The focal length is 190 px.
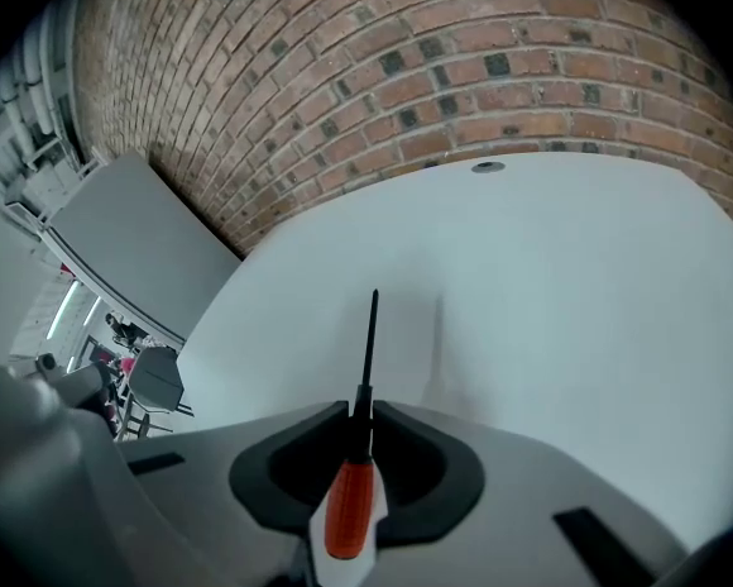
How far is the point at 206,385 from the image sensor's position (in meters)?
0.251

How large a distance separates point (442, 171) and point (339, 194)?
0.299 metres

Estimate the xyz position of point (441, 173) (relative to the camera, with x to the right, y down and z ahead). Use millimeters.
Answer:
(149, -238, 334)

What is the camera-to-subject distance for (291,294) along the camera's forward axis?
292 millimetres

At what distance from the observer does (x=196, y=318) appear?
70.4 cm

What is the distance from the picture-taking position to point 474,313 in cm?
13.8

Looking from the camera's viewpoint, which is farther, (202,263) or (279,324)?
(202,263)

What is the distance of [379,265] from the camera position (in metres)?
0.232

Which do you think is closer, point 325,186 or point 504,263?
point 504,263

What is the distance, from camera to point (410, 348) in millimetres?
144

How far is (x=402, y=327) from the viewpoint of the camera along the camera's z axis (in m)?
0.160

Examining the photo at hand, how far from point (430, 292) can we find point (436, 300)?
0.037 feet

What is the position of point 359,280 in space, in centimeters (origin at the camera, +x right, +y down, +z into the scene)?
(-0.8, -1.6, 23.1)

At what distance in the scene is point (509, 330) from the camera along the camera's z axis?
116 millimetres

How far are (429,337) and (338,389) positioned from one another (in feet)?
0.285

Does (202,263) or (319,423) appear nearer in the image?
(319,423)

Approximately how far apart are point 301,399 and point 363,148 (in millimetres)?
509

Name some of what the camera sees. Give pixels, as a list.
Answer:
- screwdriver (349, 507)
- white table (559, 296)
